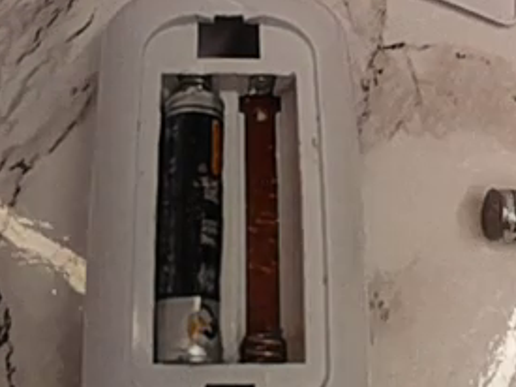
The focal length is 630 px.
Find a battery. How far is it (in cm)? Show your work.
Location: (192, 113)
Edges: (187, 362), (191, 76)
Apparent size = sqrt((191 - 187)^2 + (362 - 76)^2) = 286 px
Actual size: about 4.4 cm
Distance from the camera = focal length * actual size / apparent size = 630 * 4.4 / 286 = 9.7 cm
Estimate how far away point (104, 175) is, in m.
0.096
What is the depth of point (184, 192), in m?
0.091
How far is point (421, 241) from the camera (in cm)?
11.5
